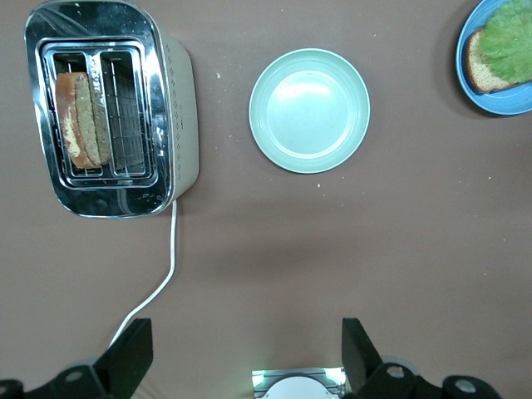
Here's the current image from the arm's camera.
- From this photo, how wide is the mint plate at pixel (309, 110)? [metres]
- Side to side, the width of the mint plate at pixel (309, 110) is about 0.200 metres.
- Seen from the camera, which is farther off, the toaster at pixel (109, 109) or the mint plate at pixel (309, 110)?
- From the camera's viewpoint, the farther of the toaster at pixel (109, 109) and the mint plate at pixel (309, 110) is the mint plate.
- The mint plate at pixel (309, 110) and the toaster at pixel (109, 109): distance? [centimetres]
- The direct distance between the mint plate at pixel (309, 110) and the toaster at pixel (109, 109) works out to 30.7 centimetres.
